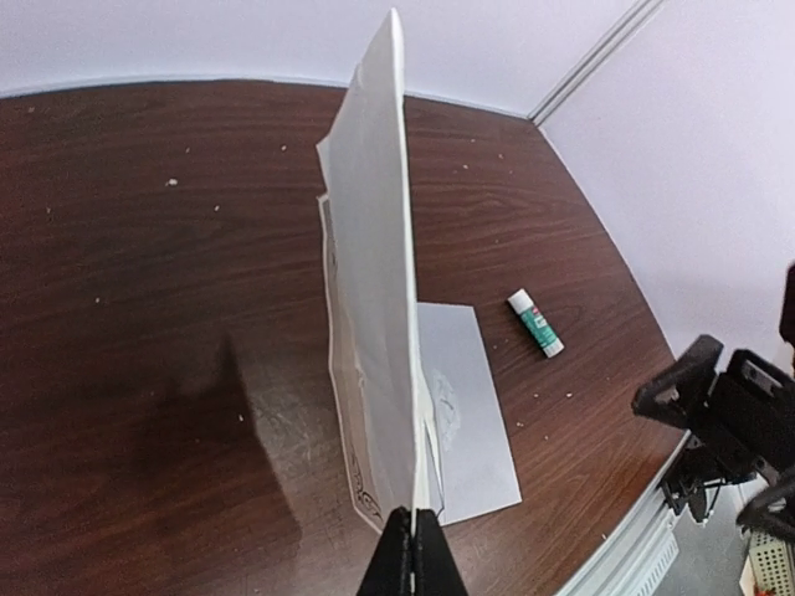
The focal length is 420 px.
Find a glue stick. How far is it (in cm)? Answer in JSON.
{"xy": [519, 301], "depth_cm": 49.1}
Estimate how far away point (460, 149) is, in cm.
61.8
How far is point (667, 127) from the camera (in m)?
0.655
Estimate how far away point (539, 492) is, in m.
0.400
